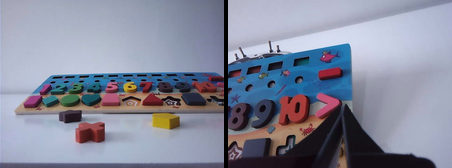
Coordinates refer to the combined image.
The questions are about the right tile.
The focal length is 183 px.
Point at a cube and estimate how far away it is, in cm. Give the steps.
Location: (255, 148)
Edge pixels: (243, 148), (269, 147)
Size in the image = √((269 - 243)² + (148 - 147)²) = 26 px
Real size ≈ 3.4 cm
Depth = focal length × real size / size in the image = 183 × 3.4 / 26 = 23.9 cm
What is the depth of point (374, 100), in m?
0.281
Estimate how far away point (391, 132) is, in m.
0.232
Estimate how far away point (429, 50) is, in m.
0.348
